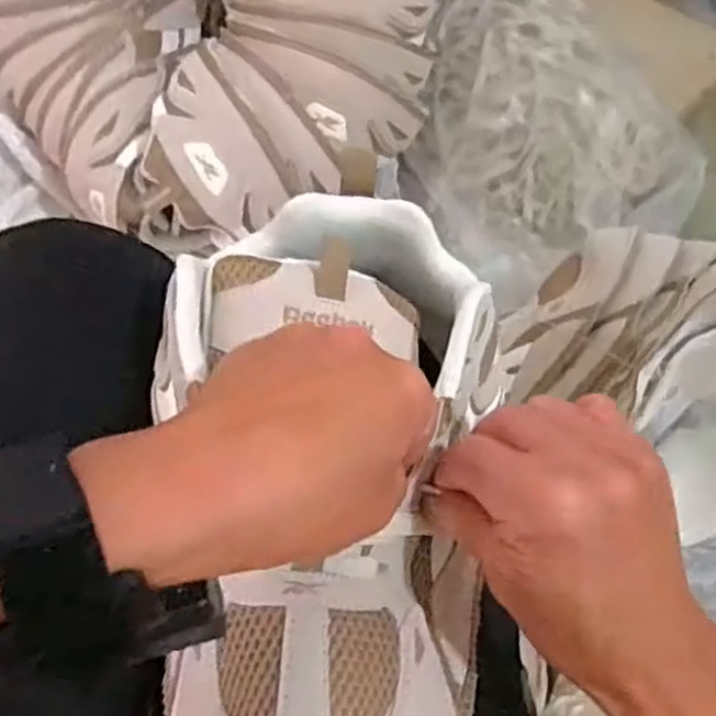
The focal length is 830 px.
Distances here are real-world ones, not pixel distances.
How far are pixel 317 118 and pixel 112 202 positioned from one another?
175mm

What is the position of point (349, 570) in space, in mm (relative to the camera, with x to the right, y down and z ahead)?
(-1, 75, 289)

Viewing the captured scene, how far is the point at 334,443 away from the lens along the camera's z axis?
218 millimetres

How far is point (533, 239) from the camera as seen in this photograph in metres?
0.747

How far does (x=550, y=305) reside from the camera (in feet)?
1.917

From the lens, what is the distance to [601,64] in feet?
2.374

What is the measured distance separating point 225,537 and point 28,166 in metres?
0.643

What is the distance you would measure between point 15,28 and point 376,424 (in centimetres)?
63.3

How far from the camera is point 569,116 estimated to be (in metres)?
0.718

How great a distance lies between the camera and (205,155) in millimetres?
605

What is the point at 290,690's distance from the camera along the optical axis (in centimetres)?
26.3

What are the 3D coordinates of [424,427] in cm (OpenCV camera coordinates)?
(2.2, 2.2, 25.1)

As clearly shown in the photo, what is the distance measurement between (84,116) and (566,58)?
0.400 metres

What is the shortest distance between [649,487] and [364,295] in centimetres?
12.9

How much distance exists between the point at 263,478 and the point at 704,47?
2.542 feet

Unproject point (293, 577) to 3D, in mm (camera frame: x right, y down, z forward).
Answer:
(-20, 76, 287)

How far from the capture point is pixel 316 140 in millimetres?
618

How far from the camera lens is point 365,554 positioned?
0.961 ft
